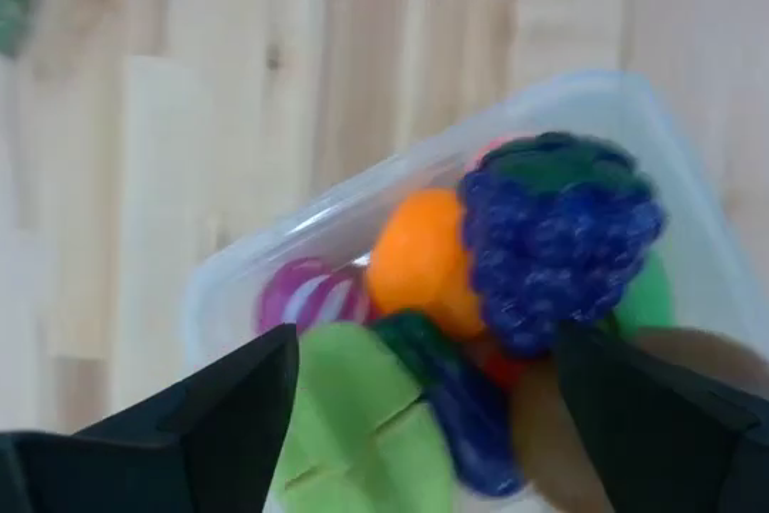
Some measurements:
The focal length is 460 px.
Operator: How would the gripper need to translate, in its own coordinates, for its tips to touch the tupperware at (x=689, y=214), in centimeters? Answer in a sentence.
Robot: Seen from the gripper's frame, the fingertips reach the tupperware at (x=689, y=214) by moving 11.3 centimetres right, 1.0 centimetres up and 8.2 centimetres forward.
